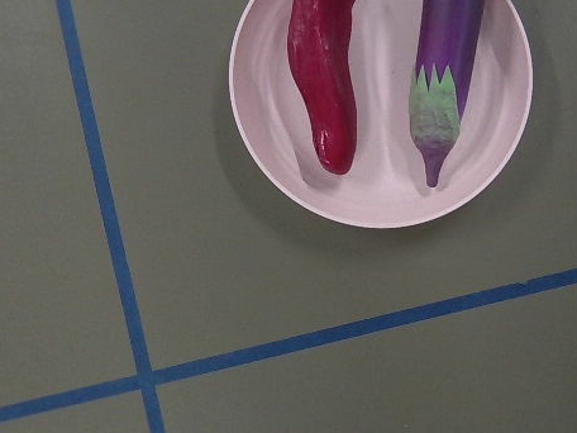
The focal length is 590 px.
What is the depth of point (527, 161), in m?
0.411
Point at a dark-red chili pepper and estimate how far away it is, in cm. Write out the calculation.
Pixel: (319, 33)
Edge pixels: (289, 31), (349, 36)
Apparent size = sqrt((349 - 289)^2 + (36 - 31)^2) = 60 px
Real size ≈ 4.0 cm
Depth = focal length * real size / apparent size = 590 * 4.0 / 60 = 39.3 cm
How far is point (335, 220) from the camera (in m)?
0.381
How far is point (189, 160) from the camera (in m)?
0.411
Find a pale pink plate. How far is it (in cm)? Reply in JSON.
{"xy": [384, 193], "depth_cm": 40.3}
